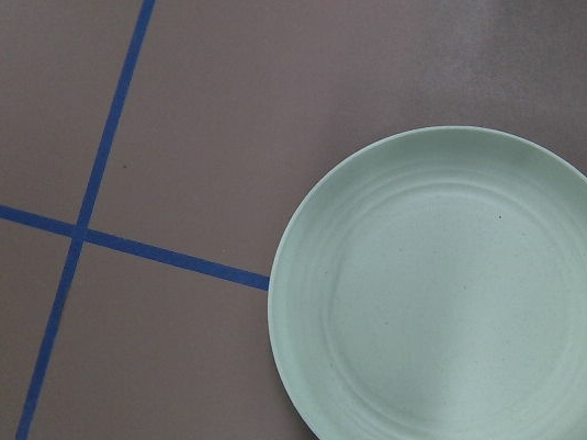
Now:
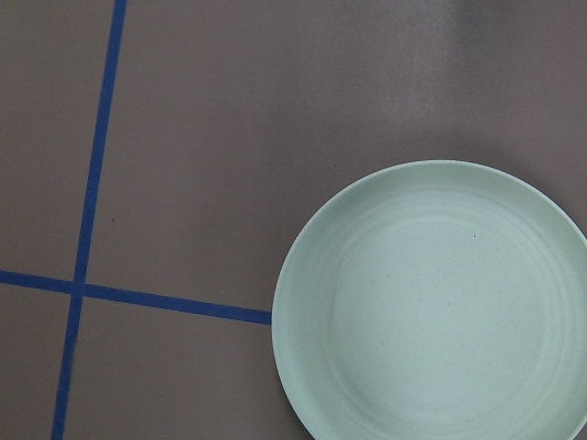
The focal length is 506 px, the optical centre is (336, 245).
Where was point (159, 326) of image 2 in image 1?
[155, 280]
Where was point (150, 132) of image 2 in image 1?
[174, 81]
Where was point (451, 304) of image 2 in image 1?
[467, 288]
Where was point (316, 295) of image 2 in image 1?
[321, 262]
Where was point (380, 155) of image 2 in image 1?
[406, 123]
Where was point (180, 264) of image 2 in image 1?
[185, 218]
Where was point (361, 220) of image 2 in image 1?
[378, 186]
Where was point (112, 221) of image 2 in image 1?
[123, 167]
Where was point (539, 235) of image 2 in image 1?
[571, 221]
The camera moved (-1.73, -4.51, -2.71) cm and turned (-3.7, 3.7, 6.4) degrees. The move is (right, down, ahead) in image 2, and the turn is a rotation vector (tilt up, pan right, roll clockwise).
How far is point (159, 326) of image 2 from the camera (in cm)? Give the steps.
In image 1: (155, 280)
Lens distortion: small
Without the rotation = (155, 280) rotated by (3.7, -3.7, -6.4) degrees = (121, 270)
Disparity in y = 270 - 326 = -56 px
Pixels from centre = 270 - 245 = 25 px
Depth = (focal length * move down - pixels from centre * move ahead) / disparity = (506 * (-4.51) - 25 * (-2.71)) / (-56) = (-2282.06 - (-67.75)) / (-56) = -2214.31 / (-56) = 39.5 cm
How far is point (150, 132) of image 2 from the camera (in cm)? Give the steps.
In image 1: (174, 81)
Lens distortion: small
Without the rotation = (174, 81) rotated by (3.7, -3.7, -6.4) degrees = (113, 62)
Disparity in y = 62 - 132 = -70 px
Pixels from centre = 62 - 245 = -183 px
Depth = (focal length * move down - pixels from centre * move ahead) / disparity = (506 * (-4.51) - (-183) * (-2.71)) / (-70) = (-2282.06 - 495.93) / (-70) = -2777.99 / (-70) = 39.7 cm
